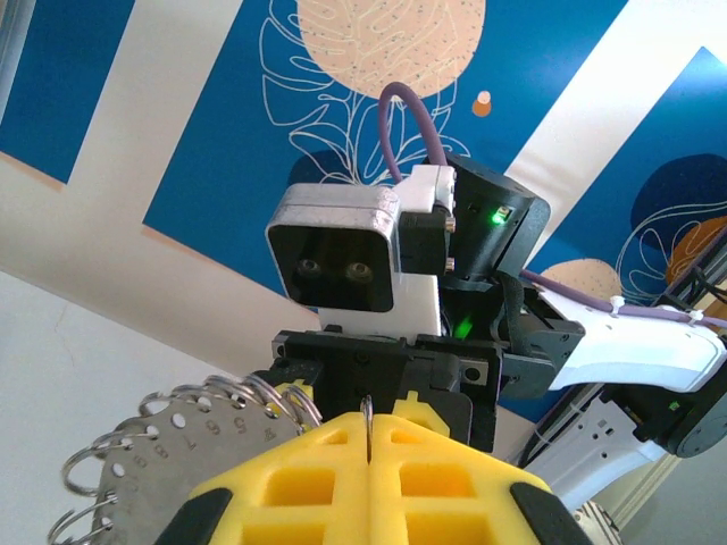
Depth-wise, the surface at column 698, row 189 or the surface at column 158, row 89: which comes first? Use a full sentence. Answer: Comparing the surface at column 698, row 189 and the surface at column 158, row 89, the smaller distance from the camera belongs to the surface at column 158, row 89.
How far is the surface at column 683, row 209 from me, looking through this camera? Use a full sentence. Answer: Looking through the camera, the surface at column 683, row 209 is about 27.1 inches away.
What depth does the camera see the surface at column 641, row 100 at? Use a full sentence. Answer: The surface at column 641, row 100 lies at roughly 24.5 inches from the camera.
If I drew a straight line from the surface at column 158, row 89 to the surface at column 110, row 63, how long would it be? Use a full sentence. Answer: The surface at column 110, row 63 lies at a distance from the surface at column 158, row 89 of about 2.5 inches.
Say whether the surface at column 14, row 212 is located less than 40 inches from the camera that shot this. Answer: Yes.
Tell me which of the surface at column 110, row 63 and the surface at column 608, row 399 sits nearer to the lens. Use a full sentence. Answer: When the surface at column 110, row 63 and the surface at column 608, row 399 are compared by distance to the camera, the closer is the surface at column 608, row 399.
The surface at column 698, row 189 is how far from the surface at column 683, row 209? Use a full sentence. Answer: Measured in 3D, the distance from the surface at column 683, row 209 to the surface at column 698, row 189 is 1.4 inches.
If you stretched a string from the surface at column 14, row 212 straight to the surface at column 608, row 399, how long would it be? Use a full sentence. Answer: The Euclidean distance from the surface at column 14, row 212 to the surface at column 608, row 399 measures 31.7 inches.
